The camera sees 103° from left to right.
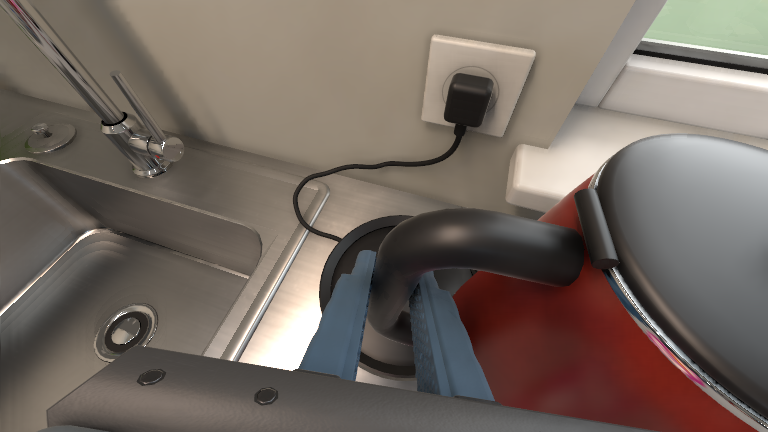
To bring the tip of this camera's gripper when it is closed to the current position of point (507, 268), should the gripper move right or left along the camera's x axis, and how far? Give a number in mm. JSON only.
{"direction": "right", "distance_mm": 39}

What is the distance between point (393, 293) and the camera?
14.8 cm

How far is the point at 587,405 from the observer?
11.7cm

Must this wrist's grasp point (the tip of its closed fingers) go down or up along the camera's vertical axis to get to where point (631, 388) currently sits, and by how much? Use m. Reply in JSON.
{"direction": "down", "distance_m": 0.019}

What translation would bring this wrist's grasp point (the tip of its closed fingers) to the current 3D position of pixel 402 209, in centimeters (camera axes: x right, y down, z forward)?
(1.9, -4.6, 21.0)

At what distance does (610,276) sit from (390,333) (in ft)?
0.482

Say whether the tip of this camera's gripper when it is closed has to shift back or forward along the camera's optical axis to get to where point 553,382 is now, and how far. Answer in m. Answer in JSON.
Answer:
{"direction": "back", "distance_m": 0.077}

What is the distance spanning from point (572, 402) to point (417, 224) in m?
0.094

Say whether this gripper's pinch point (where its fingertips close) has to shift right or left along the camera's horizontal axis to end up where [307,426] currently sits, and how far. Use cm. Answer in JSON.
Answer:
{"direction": "left", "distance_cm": 2.0}

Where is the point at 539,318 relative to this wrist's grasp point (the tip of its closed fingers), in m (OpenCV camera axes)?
(0.060, 0.006, -0.075)

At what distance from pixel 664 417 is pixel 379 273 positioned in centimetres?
10.7

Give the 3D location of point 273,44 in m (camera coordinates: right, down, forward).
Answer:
(-0.113, -0.176, 0.315)

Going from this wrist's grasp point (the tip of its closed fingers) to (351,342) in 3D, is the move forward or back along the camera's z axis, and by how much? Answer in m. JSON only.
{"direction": "back", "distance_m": 0.101}

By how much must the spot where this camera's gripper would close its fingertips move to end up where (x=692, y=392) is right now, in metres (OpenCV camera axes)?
(0.080, 0.012, -0.120)

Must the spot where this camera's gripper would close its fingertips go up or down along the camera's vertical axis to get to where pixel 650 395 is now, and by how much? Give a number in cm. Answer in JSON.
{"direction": "down", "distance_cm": 1.8}

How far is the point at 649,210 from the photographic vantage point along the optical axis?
0.332 ft

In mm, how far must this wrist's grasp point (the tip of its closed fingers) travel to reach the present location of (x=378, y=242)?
163

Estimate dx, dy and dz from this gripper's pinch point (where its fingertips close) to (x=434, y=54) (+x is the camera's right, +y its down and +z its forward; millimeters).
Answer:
(37, -175, 57)

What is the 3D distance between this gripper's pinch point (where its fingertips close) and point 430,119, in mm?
180

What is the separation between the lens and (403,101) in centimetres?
32.0
